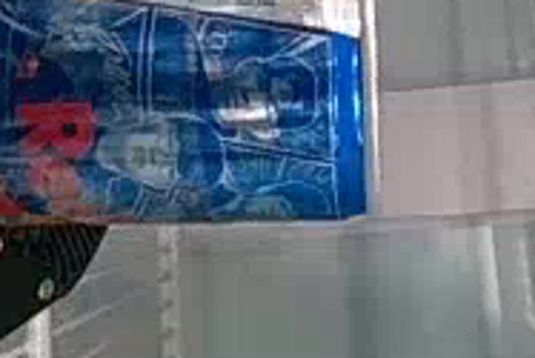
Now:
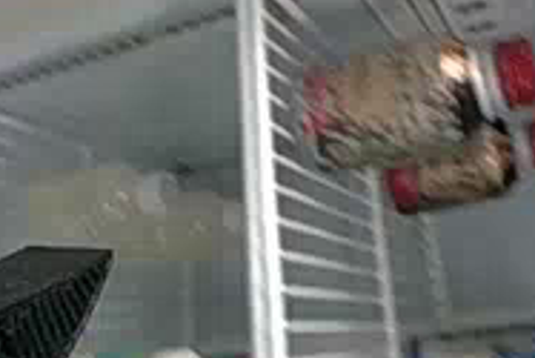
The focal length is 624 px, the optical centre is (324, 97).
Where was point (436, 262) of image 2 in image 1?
hidden
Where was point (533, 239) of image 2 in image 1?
hidden
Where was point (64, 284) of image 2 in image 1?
on the gripper
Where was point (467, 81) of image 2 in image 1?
out of view
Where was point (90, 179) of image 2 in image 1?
out of view
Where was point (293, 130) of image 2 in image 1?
out of view
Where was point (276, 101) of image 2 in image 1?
out of view
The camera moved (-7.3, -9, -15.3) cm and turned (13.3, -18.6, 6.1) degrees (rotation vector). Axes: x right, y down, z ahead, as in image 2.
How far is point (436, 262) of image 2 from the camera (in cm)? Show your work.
Match in image 1: hidden, so can't triangulate
Estimated depth ≈ 59.0 cm
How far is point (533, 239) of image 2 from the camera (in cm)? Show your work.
Match in image 1: hidden, so can't triangulate
Estimated depth ≈ 57.4 cm
